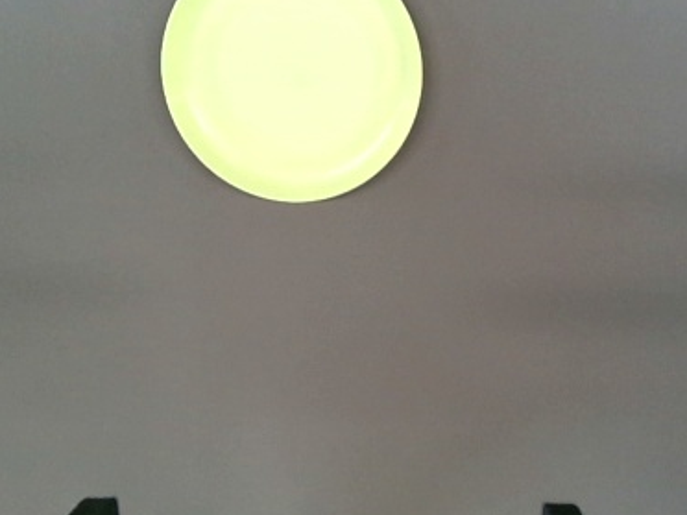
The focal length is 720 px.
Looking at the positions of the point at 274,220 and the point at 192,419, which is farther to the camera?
the point at 192,419

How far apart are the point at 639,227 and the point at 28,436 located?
1.812ft

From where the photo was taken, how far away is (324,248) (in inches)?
22.50

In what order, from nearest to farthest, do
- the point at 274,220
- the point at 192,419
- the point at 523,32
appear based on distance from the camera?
the point at 523,32, the point at 274,220, the point at 192,419

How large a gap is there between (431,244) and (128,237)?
0.240m

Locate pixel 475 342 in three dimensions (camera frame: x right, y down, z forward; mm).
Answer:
(111, 71, 593)

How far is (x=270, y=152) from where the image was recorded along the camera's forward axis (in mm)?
543

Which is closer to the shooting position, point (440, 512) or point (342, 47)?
point (342, 47)

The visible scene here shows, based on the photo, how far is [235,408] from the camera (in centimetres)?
62.6

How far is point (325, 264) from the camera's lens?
0.576 metres

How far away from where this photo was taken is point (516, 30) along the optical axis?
508 mm

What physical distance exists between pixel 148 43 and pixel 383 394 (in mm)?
336

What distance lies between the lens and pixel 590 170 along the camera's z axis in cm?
53.9

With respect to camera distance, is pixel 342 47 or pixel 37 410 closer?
pixel 342 47

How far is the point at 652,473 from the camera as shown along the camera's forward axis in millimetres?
628

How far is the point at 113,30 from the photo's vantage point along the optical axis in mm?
524

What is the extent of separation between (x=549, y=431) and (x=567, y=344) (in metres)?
0.086

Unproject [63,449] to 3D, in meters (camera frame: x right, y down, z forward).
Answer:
(-0.249, 0.172, 0.649)

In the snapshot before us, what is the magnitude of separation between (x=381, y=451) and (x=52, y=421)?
0.290m

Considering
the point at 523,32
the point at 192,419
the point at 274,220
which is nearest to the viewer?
the point at 523,32

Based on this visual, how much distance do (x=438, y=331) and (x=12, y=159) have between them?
1.184ft

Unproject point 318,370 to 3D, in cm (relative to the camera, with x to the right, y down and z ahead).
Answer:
(-2.0, 9.6, 60.9)

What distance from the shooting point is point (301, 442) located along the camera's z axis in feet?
2.081
